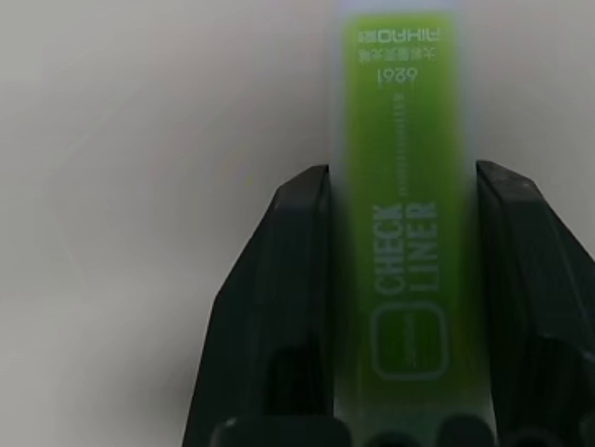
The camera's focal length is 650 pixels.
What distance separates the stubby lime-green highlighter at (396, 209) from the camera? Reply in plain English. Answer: About 0.103 m from the camera.
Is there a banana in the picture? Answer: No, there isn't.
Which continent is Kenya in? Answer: Kenya is in Africa.
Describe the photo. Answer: A green highlighter with printed text is held between two dark gripper jaws above a pale, plain surface.
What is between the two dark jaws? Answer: A green highlighter.
